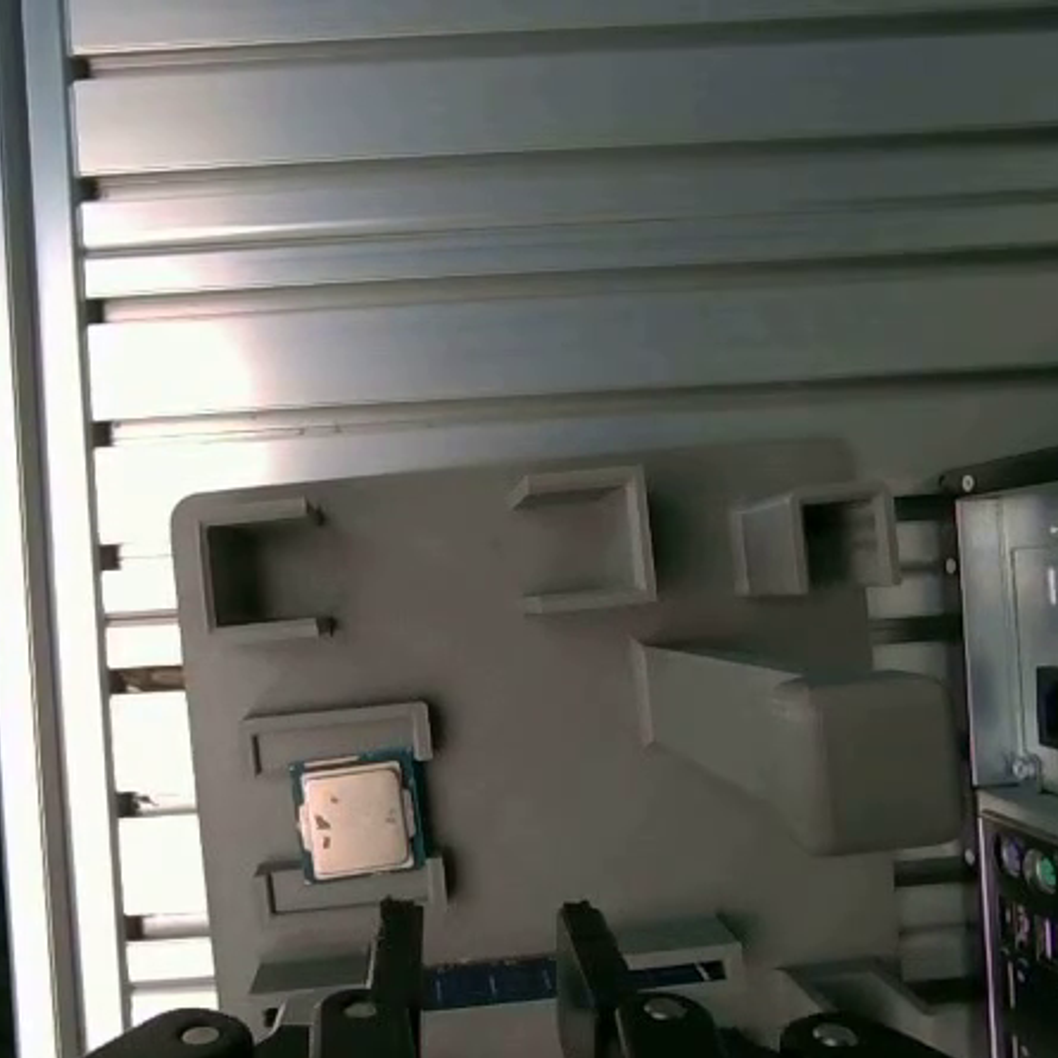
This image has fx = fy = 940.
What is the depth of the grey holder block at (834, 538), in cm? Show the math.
Actual span ≈ 4.8 cm
Endpoints: (734, 548), (895, 532)
Span in pixels = sqrt((895 - 734)^2 + (548 - 532)^2) = 162 px
Distance from the camera = focal length * actual span / span in pixels = 940 * 4.8 / 162 = 27.9 cm
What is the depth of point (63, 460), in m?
0.301
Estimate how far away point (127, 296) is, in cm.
30.3
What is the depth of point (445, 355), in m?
0.304
